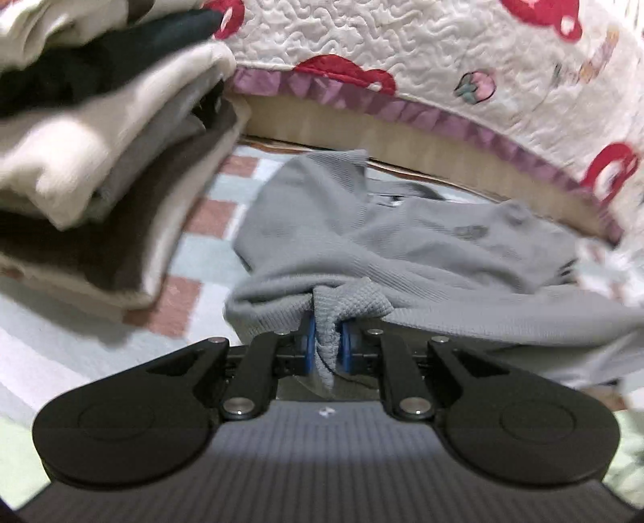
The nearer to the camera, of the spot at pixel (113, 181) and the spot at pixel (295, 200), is the spot at pixel (113, 181).
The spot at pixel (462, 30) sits 34.1 centimetres from the camera.
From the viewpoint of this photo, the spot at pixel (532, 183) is 51.5 centimetres away.
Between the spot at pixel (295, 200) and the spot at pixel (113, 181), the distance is 20.1 centimetres.
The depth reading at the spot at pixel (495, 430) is 4.7 centimetres.
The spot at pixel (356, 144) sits 51.7 centimetres from the camera.
